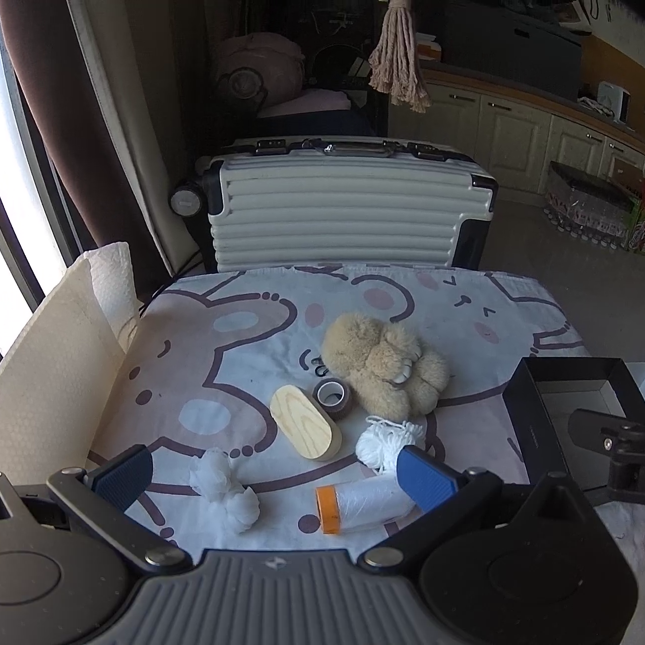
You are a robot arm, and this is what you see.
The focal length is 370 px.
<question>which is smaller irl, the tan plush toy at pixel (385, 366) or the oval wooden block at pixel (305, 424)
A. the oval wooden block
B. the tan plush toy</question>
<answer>A</answer>
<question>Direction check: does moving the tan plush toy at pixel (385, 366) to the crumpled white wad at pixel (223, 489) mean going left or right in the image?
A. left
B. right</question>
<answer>A</answer>
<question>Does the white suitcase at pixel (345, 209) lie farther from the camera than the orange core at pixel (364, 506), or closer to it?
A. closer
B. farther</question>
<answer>B</answer>
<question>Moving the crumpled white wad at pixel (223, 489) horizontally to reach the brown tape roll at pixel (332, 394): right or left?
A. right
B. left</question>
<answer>A</answer>
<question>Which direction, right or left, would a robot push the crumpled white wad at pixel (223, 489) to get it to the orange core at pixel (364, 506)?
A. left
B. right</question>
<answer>B</answer>
